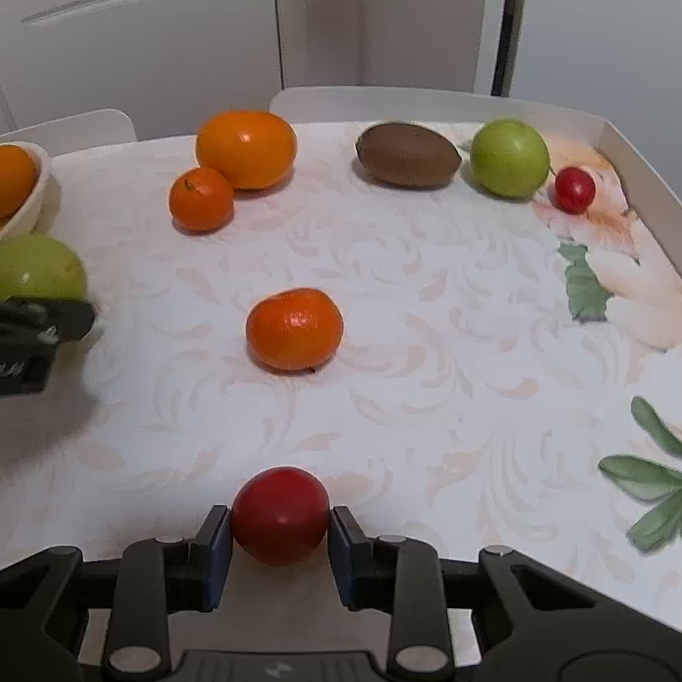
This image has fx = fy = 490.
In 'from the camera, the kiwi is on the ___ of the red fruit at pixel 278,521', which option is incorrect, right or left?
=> Left.
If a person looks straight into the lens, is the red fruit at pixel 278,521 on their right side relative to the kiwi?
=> Yes.
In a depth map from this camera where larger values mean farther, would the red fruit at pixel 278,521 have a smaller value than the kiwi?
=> Yes.
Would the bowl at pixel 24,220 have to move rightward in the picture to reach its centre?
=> Yes.
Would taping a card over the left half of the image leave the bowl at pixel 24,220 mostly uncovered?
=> No.
